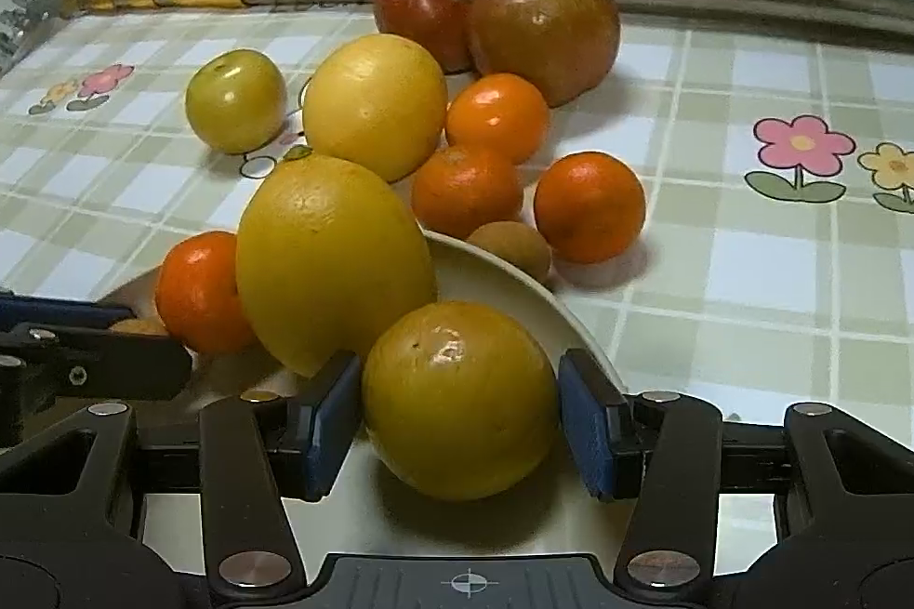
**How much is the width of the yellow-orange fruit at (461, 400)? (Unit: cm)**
3.9 centimeters.

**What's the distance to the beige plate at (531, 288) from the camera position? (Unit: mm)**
179 millimeters.

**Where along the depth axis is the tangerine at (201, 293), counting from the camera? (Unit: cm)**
19.4 centimeters.

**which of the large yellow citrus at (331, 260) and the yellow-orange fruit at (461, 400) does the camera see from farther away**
The large yellow citrus.

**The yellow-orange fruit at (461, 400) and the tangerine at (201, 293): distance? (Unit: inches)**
4.1 inches.

